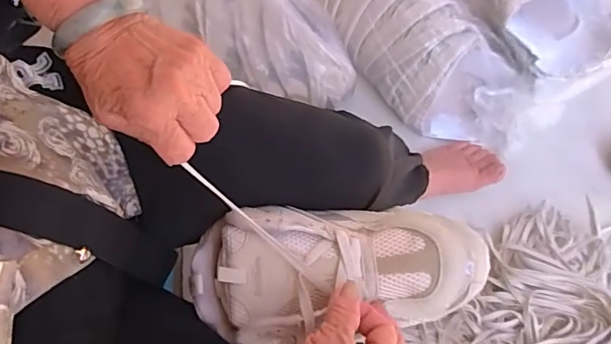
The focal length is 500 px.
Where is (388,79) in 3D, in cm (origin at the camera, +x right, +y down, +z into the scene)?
(12.7, -14.5, 79.5)

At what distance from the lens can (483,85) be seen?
82.3 centimetres

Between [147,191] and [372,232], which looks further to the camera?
[372,232]

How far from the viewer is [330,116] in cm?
45.0

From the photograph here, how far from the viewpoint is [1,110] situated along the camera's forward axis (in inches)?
11.02

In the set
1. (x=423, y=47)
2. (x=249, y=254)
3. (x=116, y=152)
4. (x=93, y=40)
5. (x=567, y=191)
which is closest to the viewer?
(x=93, y=40)

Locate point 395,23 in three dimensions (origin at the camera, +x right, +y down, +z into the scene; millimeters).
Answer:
(129, -220, 744)

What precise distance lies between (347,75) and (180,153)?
1.504ft

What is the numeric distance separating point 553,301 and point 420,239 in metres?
0.47

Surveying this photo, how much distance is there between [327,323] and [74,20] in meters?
0.25

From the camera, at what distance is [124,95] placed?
28.3 centimetres

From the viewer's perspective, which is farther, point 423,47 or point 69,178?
point 423,47

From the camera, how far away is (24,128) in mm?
291

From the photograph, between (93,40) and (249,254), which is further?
(249,254)

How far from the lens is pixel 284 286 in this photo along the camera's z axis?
386mm

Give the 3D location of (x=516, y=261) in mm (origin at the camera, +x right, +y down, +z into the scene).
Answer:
(310, 133, 792)

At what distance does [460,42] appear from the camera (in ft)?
2.44

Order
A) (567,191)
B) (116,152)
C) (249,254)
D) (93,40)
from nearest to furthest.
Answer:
(93,40) < (116,152) < (249,254) < (567,191)

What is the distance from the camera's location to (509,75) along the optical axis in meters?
0.81

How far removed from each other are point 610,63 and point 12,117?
2.577 feet

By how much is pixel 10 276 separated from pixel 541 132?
0.84m

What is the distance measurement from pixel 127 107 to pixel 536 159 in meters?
0.75

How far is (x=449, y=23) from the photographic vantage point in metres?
0.73
